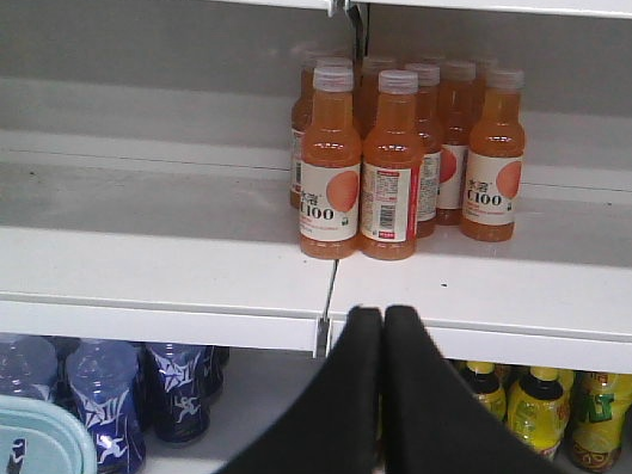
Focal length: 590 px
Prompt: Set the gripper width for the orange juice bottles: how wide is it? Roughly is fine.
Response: 2 inches

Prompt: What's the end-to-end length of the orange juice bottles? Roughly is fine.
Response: 8 inches

